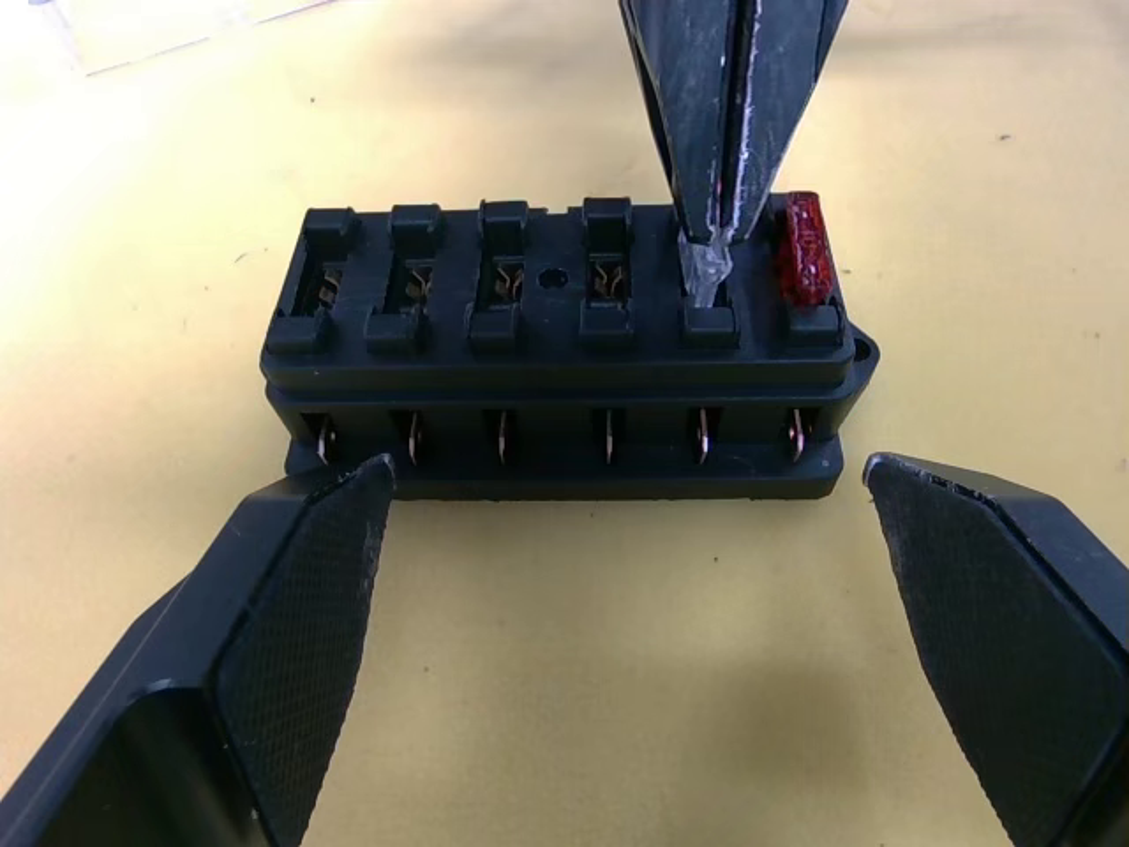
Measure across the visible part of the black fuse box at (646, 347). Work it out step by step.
Real span ~ 10.2 cm
Edges: (263, 352), (875, 345)
Apparent span = sqrt((875 - 263)**2 + (352 - 345)**2) = 612 px
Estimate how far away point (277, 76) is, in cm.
19.9
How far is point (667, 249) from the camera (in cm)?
11.3
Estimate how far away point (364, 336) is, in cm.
10.4
